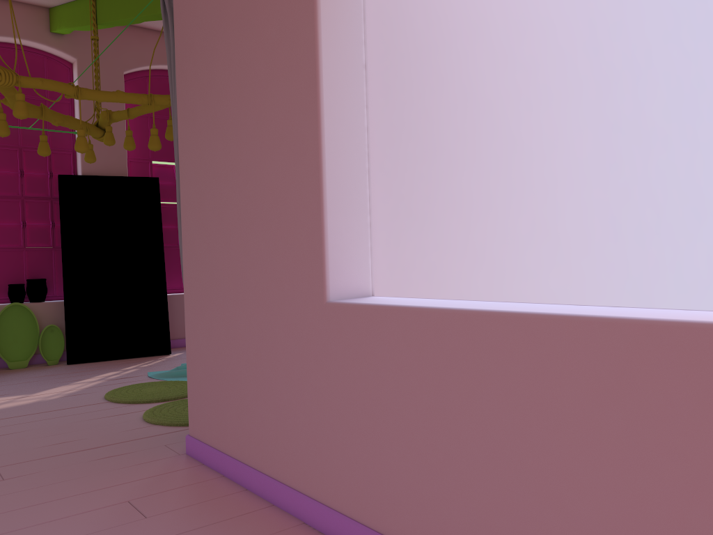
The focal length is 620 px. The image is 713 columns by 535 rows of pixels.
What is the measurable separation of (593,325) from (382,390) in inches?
33.7

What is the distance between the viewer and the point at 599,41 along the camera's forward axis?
3.75 m

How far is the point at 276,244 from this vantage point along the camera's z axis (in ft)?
8.82

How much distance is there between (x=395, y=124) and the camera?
2731 millimetres

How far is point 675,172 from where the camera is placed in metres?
4.35

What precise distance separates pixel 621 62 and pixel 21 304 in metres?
6.34

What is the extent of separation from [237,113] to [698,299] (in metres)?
3.62

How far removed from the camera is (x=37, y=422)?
14.4ft

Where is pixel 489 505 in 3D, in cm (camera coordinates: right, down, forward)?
(39, 67, 180)

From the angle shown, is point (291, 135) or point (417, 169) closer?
point (291, 135)

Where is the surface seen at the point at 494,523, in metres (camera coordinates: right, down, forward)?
(0.40, 0.72, 1.78)

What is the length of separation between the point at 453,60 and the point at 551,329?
5.87 ft

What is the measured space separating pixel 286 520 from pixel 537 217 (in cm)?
201

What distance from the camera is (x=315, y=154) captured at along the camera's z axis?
243 cm

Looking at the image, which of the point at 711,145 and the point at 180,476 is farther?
the point at 711,145

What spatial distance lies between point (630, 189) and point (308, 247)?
8.16 ft

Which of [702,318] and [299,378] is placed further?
[299,378]

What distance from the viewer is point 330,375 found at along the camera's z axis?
2405 mm

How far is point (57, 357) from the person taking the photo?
7061 millimetres

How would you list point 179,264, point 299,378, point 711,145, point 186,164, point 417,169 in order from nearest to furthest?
point 299,378 → point 417,169 → point 186,164 → point 711,145 → point 179,264

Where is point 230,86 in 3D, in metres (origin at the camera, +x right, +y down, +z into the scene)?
(-0.61, -0.91, 2.98)

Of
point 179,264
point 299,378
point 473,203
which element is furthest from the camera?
point 179,264

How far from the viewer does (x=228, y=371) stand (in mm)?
3113
